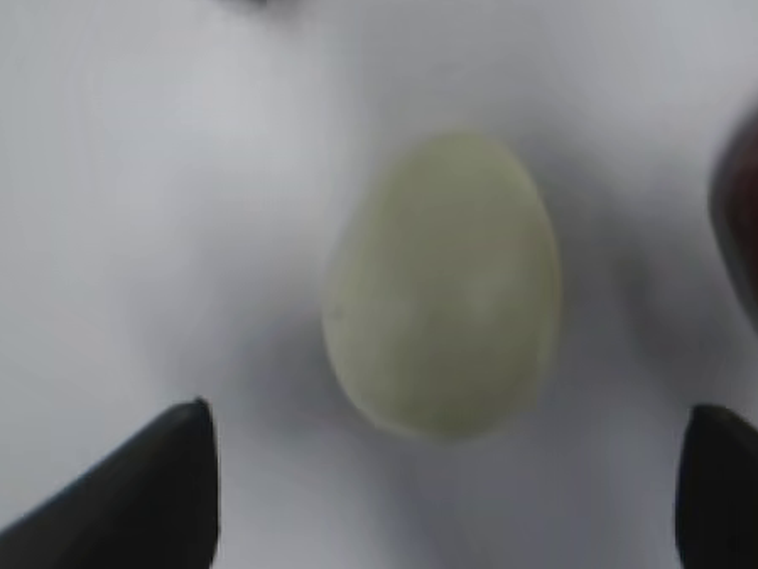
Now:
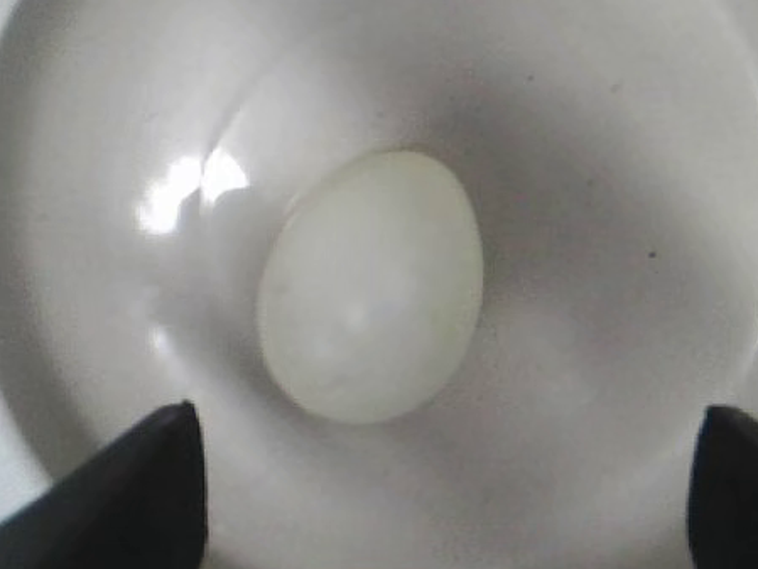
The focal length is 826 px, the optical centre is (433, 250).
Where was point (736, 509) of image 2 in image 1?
on the gripper
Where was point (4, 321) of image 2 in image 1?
out of view
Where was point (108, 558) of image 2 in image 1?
on the gripper
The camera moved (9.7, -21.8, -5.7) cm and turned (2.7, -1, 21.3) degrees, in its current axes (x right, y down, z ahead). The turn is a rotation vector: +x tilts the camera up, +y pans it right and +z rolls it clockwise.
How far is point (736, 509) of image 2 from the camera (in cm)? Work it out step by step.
In image 1: it moves with the camera, so can't triangulate
Depth by eye ~ 10.4 cm
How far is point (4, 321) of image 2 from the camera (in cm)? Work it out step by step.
In image 1: out of view, so can't triangulate
Depth by eye ~ 18.3 cm
